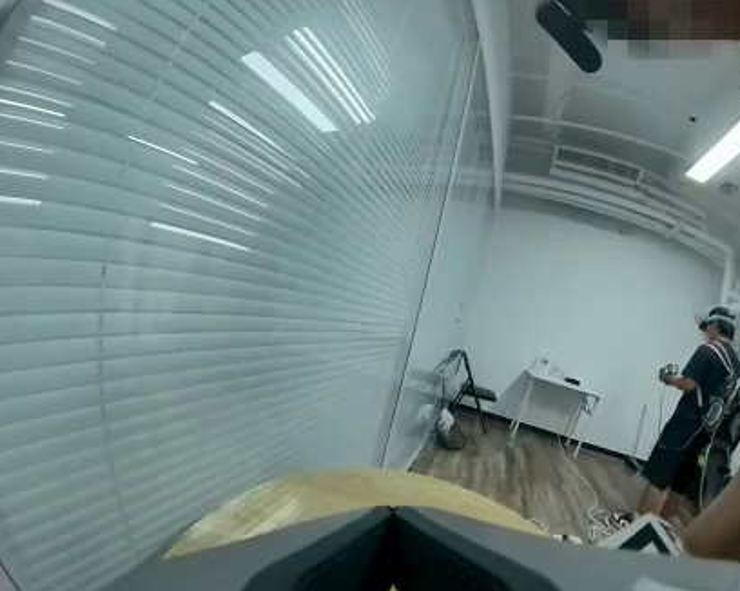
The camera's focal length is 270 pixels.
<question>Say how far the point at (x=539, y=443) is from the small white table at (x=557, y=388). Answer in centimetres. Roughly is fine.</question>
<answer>The distance is about 65 centimetres.</answer>
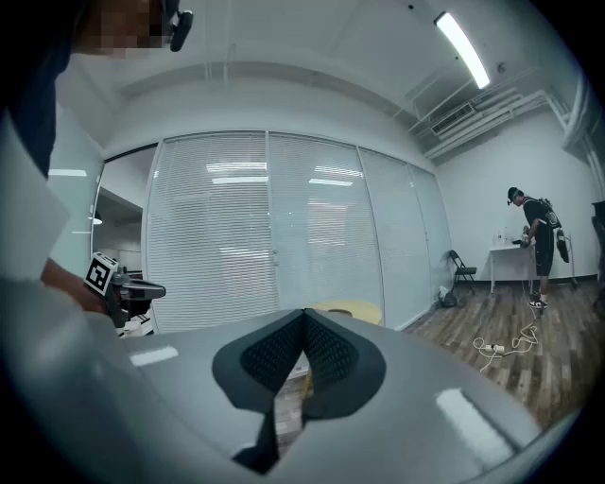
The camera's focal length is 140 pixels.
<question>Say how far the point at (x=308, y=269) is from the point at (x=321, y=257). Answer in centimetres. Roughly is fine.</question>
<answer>The distance is about 16 centimetres.</answer>
